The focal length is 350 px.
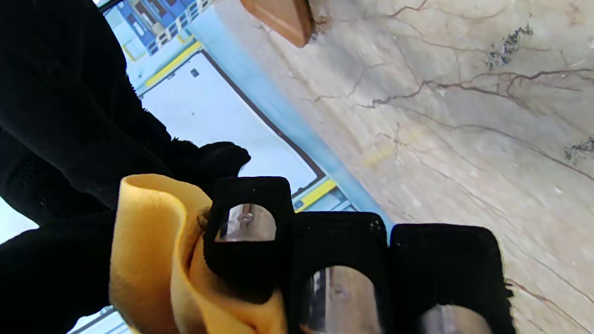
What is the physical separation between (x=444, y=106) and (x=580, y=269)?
0.121 metres

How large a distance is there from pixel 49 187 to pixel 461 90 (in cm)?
22.0

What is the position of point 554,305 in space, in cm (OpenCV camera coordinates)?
(17.8, 9.6, 25.4)

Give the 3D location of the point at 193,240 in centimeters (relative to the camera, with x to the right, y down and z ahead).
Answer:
(-2.1, 1.5, 6.8)

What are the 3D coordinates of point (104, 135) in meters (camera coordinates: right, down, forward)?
(-0.064, -0.010, 0.110)

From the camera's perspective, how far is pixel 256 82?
0.755 meters

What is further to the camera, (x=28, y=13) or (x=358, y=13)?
(x=358, y=13)

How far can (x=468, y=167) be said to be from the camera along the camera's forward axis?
10.02 inches

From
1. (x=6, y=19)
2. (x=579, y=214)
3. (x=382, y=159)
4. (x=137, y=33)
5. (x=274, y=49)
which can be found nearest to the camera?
(x=6, y=19)

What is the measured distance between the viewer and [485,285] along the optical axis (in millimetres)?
60

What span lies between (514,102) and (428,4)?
2.72 inches

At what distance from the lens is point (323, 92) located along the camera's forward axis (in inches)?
17.88

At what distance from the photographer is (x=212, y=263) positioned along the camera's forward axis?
6.3 cm

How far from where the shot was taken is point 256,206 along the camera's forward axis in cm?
7.0

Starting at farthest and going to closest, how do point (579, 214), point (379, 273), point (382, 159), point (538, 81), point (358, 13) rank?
point (382, 159) > point (358, 13) > point (579, 214) > point (538, 81) > point (379, 273)

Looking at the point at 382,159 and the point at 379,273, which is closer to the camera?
the point at 379,273

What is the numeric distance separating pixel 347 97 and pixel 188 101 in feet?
1.634

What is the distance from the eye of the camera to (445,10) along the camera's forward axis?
19.0 centimetres

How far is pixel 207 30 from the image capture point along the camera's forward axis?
2.808 feet

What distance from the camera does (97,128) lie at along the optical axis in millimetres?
110

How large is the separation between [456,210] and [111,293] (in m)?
0.296

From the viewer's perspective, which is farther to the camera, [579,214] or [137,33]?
[137,33]

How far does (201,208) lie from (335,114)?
401 mm
